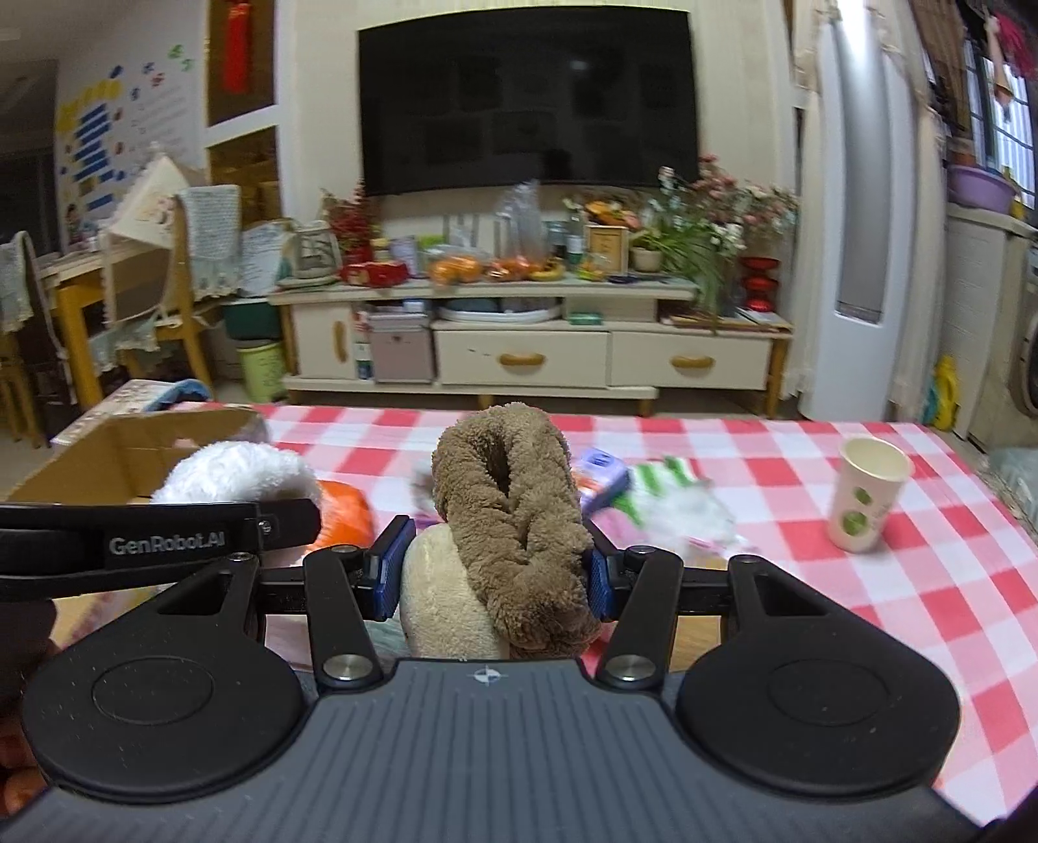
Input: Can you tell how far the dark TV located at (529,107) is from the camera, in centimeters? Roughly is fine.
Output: 136
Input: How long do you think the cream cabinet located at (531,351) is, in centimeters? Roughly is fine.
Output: 52
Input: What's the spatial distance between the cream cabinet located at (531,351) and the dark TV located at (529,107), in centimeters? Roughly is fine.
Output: 81
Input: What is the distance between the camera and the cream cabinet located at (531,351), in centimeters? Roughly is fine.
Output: 142
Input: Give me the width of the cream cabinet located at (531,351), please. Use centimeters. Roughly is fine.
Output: 17
